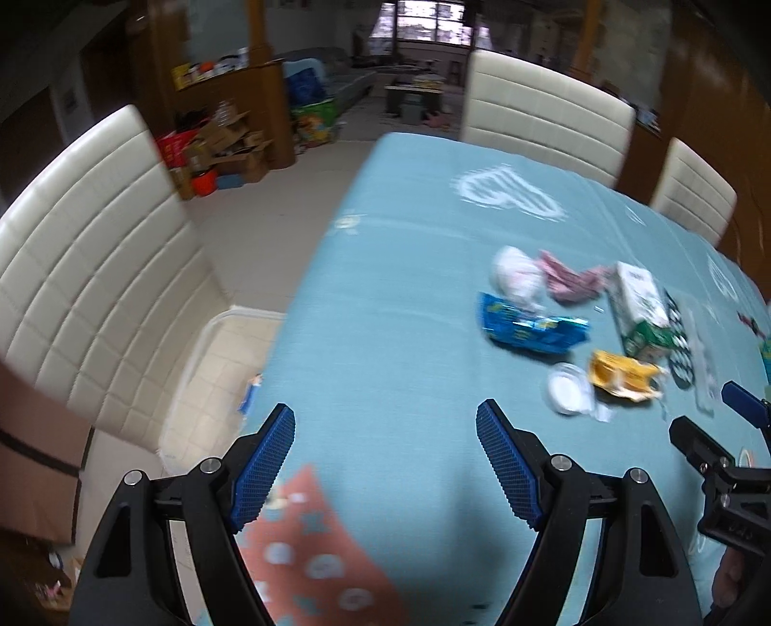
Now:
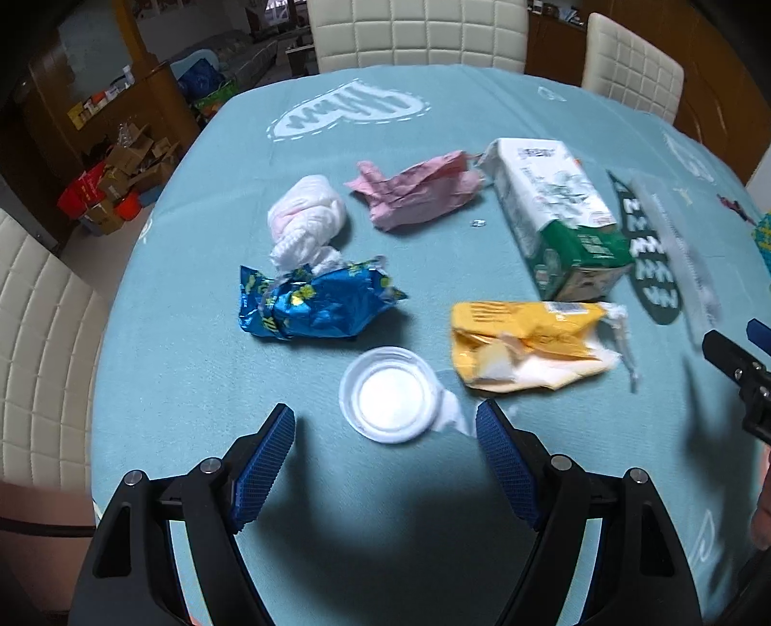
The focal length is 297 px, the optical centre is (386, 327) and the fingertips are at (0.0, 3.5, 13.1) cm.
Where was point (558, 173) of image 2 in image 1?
[645, 291]
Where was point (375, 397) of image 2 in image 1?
[559, 389]
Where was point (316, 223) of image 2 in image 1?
[539, 285]
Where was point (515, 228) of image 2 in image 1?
[617, 316]
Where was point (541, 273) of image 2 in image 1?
[629, 344]
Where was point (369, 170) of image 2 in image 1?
[555, 260]
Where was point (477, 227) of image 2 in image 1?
[599, 312]
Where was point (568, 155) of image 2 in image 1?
[651, 281]
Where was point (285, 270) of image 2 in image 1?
[524, 307]
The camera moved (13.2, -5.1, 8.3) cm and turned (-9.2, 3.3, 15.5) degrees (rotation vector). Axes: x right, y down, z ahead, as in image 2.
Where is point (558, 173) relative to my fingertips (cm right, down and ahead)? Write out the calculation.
In image 1: (645, 291)
Lens distortion: too large to triangulate
Estimated depth ~ 13.7 cm
Right of the camera ~ 10.3 cm
Down from the camera ~ -9.2 cm
From the fingertips = (right, down, depth) - fingertips = (10.3, -9.2, 13.7) - (0.0, 3.5, 13.1) = (10.3, -12.7, 0.6) cm
Is that point where the fingertips would close? no
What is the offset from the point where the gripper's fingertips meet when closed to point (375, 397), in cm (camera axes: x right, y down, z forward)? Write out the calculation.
In image 1: (559, 389)
Lens distortion: too large to triangulate
Estimated depth ~ 12.8 cm
Right of the camera = (x - centre x) * depth / focal length = (375 - 386) * 12.8 / 297 = -0.5 cm
Down from the camera = (y - centre y) * depth / focal length = (397 - 327) * 12.8 / 297 = 3.0 cm
From the fingertips = (right, down, depth) - fingertips = (-0.5, 3.0, 12.8) - (0.0, 3.5, 13.1) = (-0.5, -0.5, -0.3) cm
Is that point where the fingertips would close? yes
